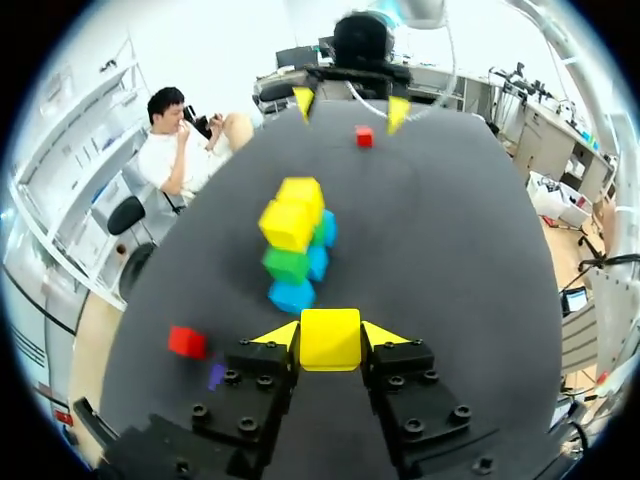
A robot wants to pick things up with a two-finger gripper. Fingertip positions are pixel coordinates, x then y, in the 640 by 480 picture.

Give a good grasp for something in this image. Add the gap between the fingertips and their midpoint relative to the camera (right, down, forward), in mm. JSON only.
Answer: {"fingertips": [[189, 362], [197, 327]], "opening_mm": 47, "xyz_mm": [-166, 122, 195]}

